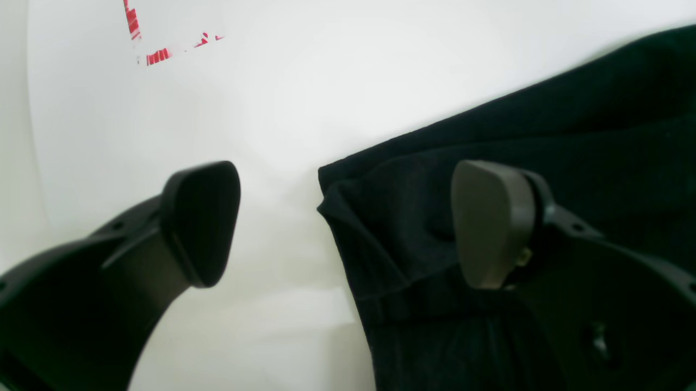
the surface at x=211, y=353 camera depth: 23 centimeters
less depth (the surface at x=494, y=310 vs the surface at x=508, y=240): The surface at x=508, y=240
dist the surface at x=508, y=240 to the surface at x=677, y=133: 15 centimeters
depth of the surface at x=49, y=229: 28 centimeters
